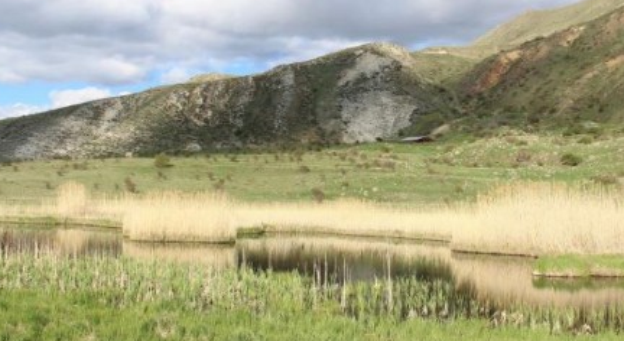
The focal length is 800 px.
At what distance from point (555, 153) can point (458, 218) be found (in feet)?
89.8

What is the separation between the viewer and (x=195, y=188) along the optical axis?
5178 centimetres

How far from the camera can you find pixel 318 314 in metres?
16.3

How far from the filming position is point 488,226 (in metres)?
30.6

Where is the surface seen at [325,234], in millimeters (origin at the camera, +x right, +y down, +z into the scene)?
(681, 3142, 39106)

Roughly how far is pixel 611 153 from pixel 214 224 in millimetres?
32020

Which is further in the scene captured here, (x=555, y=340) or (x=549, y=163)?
(x=549, y=163)

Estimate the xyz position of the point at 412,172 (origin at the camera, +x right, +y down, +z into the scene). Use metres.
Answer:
(6.97, 0.15, 55.18)

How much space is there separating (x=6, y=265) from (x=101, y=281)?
9.26ft

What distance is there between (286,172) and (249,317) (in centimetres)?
4251

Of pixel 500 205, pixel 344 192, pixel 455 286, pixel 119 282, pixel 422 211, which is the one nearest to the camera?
pixel 119 282

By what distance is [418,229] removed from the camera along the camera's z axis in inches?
1445

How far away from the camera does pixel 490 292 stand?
21303 millimetres

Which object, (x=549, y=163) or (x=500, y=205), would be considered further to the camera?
(x=549, y=163)

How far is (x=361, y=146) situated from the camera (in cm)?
7959

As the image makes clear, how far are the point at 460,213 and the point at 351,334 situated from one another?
23.7 metres

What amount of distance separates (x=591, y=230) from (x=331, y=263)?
9194mm

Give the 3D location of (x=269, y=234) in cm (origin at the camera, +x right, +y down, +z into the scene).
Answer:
(-204, 310, 3871)

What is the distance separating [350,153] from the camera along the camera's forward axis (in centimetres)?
6961

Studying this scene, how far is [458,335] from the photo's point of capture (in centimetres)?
1420

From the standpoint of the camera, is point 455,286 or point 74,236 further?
point 74,236

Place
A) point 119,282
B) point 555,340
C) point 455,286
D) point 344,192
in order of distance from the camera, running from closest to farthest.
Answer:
point 555,340, point 119,282, point 455,286, point 344,192

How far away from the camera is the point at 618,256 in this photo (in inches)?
1019
